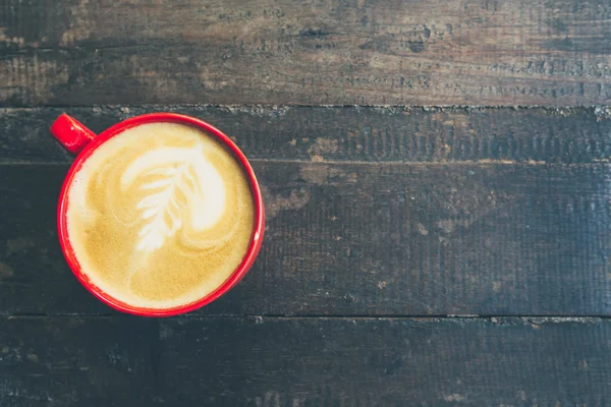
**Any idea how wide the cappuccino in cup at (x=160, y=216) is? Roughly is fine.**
It's about 9 centimetres across.

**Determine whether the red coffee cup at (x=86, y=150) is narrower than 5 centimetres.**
nope

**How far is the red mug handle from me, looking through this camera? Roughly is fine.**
Its depth is about 37 centimetres.

